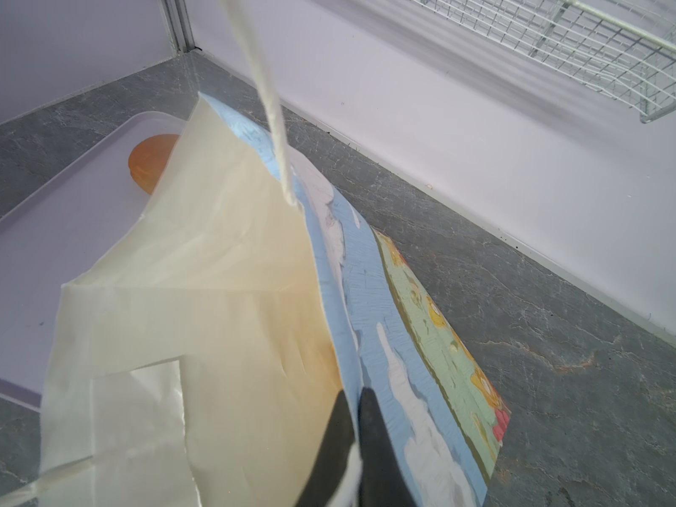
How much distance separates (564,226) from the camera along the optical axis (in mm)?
433

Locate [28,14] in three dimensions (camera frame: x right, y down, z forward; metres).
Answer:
(-0.476, -0.345, 0.456)

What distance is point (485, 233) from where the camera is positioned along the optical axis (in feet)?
1.548

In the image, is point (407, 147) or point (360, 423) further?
point (407, 147)

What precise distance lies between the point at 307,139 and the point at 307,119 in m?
0.058

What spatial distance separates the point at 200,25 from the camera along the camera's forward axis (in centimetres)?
59.8

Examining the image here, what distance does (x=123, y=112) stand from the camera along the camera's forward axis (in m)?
0.491

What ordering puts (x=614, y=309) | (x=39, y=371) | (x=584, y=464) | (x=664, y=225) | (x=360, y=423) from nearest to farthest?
(x=360, y=423)
(x=39, y=371)
(x=584, y=464)
(x=664, y=225)
(x=614, y=309)

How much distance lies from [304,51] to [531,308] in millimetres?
546

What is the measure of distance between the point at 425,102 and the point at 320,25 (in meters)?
0.209

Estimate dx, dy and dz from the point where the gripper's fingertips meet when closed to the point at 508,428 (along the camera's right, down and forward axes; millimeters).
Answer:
(195, 143, 231)

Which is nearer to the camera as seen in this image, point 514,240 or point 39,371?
point 39,371

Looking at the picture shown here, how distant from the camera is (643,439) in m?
0.342

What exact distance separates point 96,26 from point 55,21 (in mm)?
56

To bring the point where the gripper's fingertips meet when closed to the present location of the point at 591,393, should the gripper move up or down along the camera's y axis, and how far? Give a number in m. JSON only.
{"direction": "down", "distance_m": 0.125}

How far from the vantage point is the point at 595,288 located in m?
0.451

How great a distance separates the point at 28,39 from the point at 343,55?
50.1cm

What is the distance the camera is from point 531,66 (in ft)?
1.121

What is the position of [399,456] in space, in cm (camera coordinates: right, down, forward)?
(7.3, 22.1, 33.6)

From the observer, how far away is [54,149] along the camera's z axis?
17.05 inches

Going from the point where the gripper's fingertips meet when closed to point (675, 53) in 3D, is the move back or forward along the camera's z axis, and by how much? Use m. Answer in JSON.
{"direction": "forward", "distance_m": 0.066}

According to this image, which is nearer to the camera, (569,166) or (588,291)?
(569,166)

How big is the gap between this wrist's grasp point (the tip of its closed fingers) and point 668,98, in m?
0.294

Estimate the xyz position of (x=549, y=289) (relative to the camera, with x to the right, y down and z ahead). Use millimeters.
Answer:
(335, 53, 433)

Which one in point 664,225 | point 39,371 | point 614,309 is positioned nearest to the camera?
point 39,371

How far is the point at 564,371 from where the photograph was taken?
0.372 m

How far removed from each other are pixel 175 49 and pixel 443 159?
62.7 centimetres
